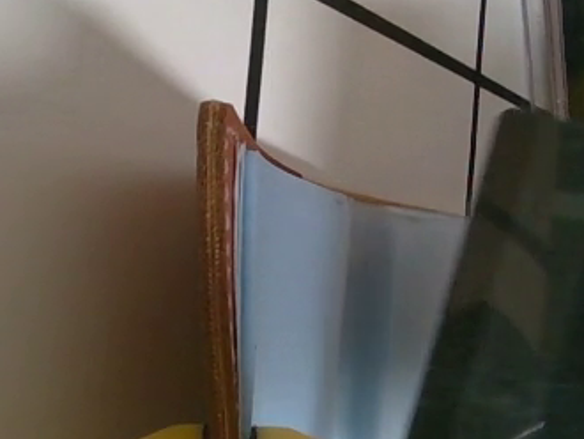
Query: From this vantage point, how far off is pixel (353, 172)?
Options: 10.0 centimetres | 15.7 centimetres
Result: 15.7 centimetres
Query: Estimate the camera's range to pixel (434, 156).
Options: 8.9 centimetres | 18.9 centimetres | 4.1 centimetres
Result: 18.9 centimetres
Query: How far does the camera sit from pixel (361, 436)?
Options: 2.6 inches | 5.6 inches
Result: 5.6 inches
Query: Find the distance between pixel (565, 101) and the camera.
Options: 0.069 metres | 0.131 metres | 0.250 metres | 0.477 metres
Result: 0.250 metres
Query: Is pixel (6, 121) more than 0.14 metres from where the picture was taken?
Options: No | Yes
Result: No
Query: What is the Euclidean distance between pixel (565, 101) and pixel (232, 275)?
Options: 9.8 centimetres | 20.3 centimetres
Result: 20.3 centimetres
